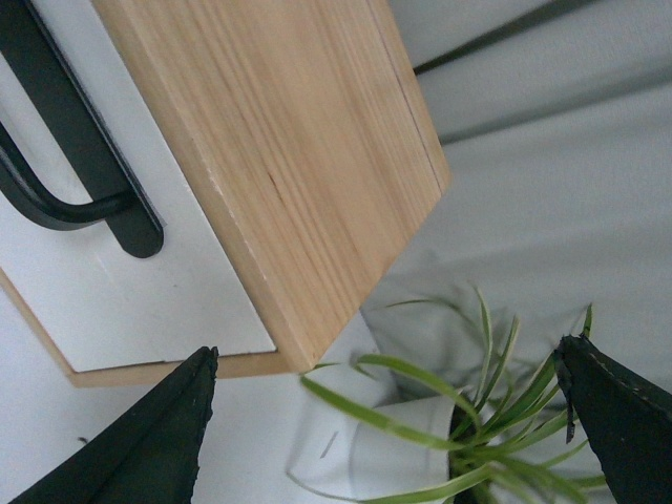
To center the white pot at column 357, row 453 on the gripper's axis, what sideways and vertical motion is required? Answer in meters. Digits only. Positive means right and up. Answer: (0.016, -0.367)
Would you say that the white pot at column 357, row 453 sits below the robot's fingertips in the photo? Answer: yes
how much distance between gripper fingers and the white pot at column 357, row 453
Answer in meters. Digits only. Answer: 0.432
